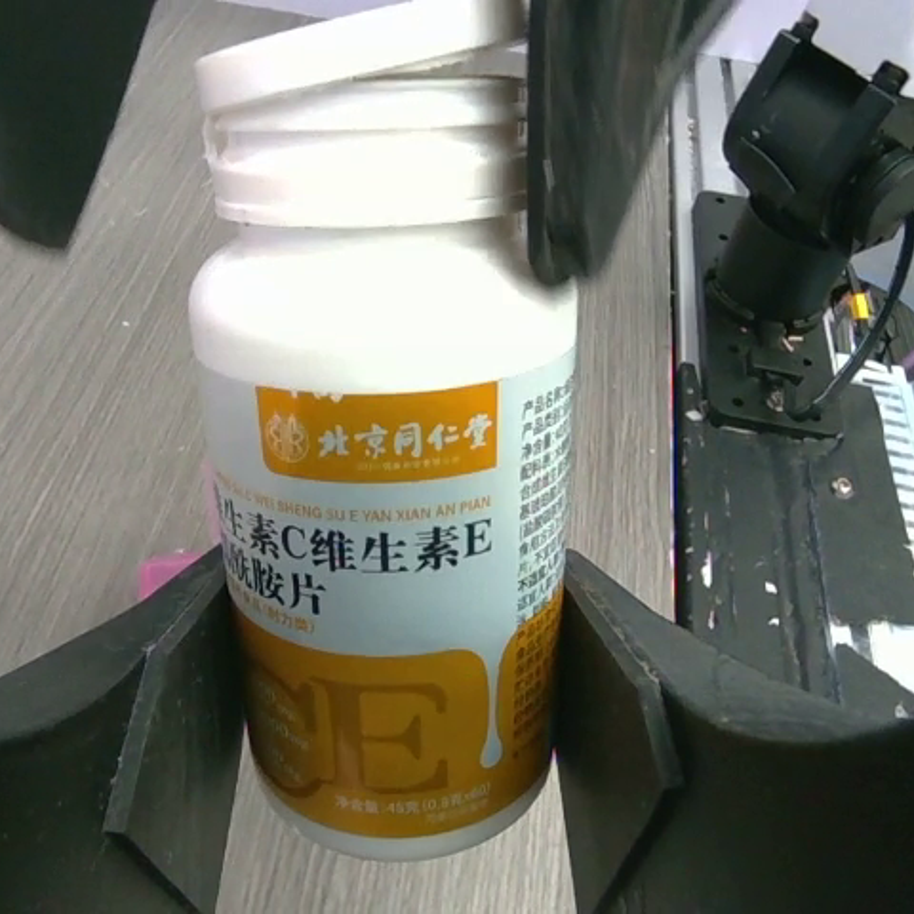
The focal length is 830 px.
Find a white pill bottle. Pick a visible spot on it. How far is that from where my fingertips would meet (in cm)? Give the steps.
Where the fingertips would meet: pixel (393, 560), depth: about 14.9 cm
White pill bottle: pixel (379, 328), depth: about 8.6 cm
Ahead = object depth - fingertip depth = 8.6 - 14.9 = -6.3 cm
Right of the fingertips: about 0.0 cm
Down from the fingertips: about -3.2 cm
Distance = sqrt(ahead^2 + right^2 + down^2) = sqrt((-6.3)^2 + 0.0^2 + (-3.2)^2) = 7.1 cm
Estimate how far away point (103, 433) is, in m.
0.390
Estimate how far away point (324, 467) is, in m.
0.092
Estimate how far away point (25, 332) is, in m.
0.425
